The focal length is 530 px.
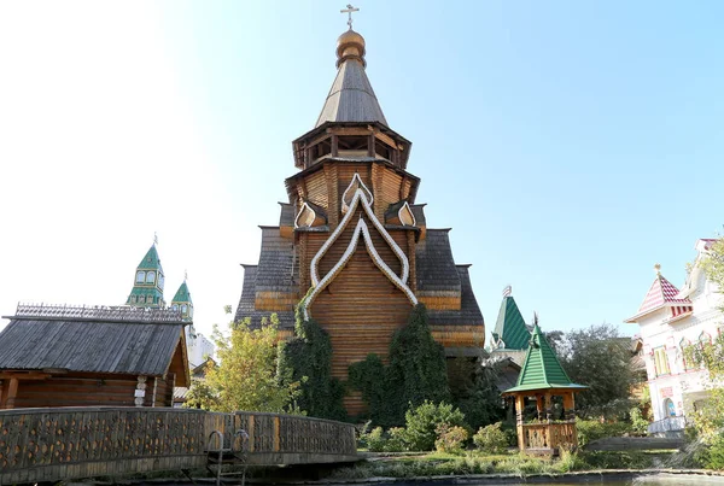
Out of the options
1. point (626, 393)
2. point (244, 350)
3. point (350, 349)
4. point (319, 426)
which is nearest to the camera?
point (319, 426)

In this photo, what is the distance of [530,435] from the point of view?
57.0 ft

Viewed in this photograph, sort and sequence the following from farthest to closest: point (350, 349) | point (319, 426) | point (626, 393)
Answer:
point (626, 393) → point (350, 349) → point (319, 426)

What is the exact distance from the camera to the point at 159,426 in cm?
1048

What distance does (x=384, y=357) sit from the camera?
81.1 feet

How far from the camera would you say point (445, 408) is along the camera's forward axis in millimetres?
20047

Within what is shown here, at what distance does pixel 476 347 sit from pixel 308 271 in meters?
9.11

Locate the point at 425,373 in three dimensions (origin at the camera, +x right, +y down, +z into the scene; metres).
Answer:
(2.82, 5.80, 23.70)

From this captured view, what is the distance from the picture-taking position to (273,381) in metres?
19.1

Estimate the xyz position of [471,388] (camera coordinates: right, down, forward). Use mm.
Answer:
(5147, 6881, 25094)

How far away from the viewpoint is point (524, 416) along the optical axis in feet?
61.0

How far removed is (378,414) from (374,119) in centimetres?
1672

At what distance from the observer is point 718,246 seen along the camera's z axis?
16.1 m

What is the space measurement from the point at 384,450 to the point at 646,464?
337 inches

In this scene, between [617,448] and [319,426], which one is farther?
[617,448]

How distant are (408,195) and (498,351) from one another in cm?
1527

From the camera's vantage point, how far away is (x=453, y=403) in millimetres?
24438

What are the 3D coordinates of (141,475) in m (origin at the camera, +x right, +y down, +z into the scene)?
(-6.20, 6.56, 14.99)

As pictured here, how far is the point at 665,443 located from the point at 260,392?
1455 centimetres

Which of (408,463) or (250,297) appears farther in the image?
(250,297)

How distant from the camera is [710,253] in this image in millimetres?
16672

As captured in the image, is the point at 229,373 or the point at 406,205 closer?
the point at 229,373

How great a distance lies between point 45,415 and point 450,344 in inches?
786
